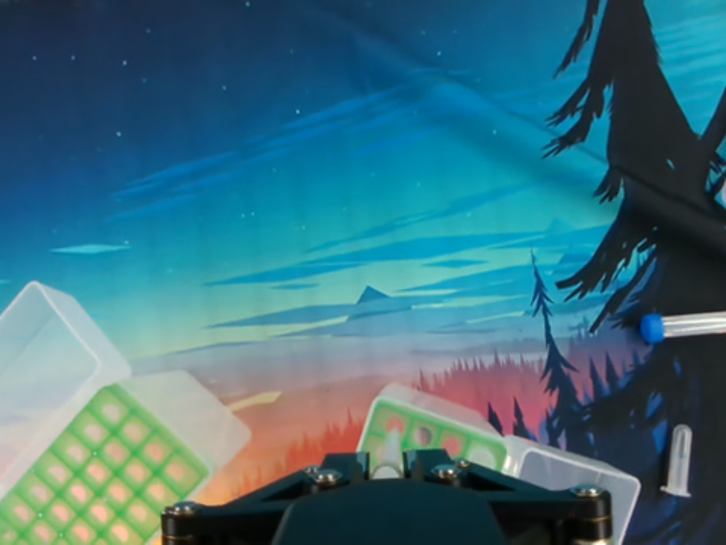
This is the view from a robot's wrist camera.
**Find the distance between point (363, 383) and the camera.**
~0.548 m

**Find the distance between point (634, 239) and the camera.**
~0.535 m

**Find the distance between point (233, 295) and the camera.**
~0.560 m

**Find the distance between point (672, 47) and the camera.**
~0.540 m

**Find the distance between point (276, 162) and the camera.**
~0.562 m

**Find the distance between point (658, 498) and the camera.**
~0.524 m

